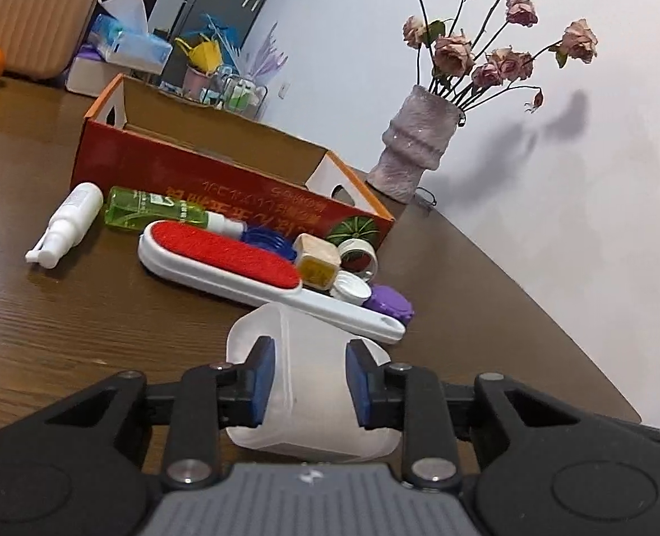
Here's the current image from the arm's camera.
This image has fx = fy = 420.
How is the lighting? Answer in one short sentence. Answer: The scene is lit well enough to see the objects clearly, with a soft shadow of the flowers on the wall.
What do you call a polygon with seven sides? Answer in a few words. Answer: A heptagon
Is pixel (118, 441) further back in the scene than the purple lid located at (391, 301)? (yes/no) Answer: No.
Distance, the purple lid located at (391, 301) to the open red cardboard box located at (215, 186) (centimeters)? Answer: 20 centimetres.
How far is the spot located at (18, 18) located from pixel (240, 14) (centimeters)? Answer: 278 centimetres.
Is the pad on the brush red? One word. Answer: Yes
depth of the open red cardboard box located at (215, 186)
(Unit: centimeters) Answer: 36 centimetres.
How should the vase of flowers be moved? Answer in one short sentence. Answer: Hold the vase body firmly and keep it upright, without touching the delicate blooms.
